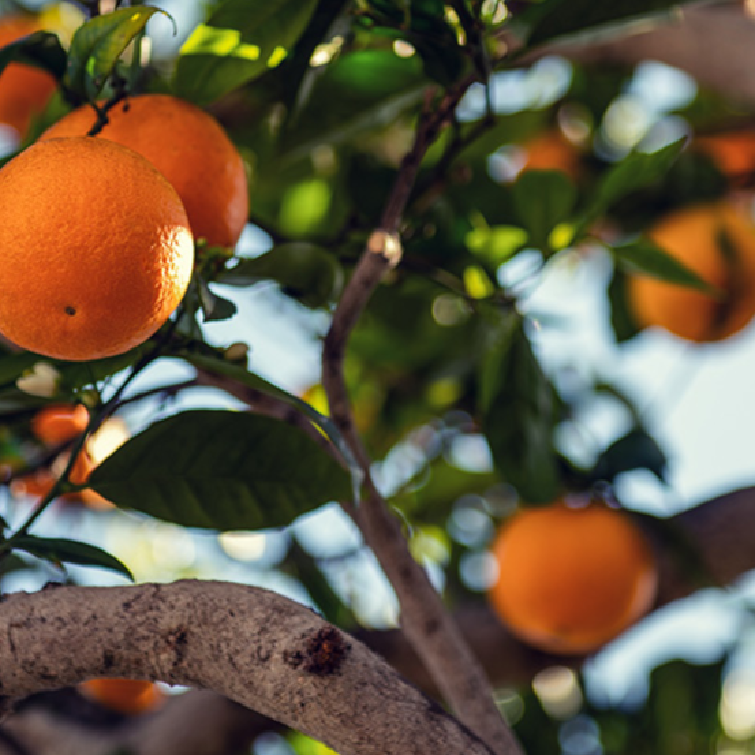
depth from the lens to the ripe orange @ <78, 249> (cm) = 45.5
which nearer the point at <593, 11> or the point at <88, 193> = point at <88, 193>
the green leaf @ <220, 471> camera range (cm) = 55.8
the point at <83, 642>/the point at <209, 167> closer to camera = point at <83, 642>
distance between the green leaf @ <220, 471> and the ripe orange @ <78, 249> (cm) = 13.1
